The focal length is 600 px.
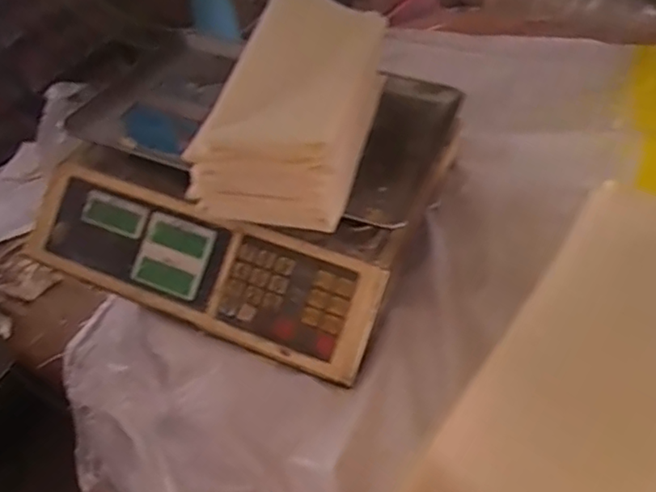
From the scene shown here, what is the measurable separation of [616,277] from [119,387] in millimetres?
479

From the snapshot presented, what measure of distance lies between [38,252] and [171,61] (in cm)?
24.2

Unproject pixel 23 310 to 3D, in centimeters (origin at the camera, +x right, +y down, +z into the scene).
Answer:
(-38.9, 8.2, 74.8)

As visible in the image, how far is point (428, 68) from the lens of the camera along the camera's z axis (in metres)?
0.818

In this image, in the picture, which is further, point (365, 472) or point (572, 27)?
point (572, 27)

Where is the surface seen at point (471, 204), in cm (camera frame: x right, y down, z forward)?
(14.6, -4.2, 61.8)

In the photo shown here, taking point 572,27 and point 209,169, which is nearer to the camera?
point 209,169

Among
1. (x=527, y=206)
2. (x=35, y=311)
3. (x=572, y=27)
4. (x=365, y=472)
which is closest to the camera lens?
(x=365, y=472)

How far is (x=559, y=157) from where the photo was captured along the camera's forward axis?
0.657 m

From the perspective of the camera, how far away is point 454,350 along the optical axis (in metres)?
0.497

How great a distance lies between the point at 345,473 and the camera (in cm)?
41.5

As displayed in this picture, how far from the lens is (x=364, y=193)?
51.3cm

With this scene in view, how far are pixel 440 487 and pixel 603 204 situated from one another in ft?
1.106

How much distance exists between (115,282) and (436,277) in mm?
292

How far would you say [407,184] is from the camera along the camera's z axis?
51.8 cm

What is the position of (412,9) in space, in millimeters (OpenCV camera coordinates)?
(133, -371, 947)

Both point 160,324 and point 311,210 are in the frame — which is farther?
point 160,324

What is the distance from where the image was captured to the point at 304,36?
533 mm

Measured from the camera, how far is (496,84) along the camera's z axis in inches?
31.86

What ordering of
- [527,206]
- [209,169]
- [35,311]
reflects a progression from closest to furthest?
[209,169] → [527,206] → [35,311]

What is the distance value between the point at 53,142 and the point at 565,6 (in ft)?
2.602

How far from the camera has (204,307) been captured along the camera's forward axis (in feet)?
1.675

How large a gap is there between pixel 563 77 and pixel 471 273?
423 mm
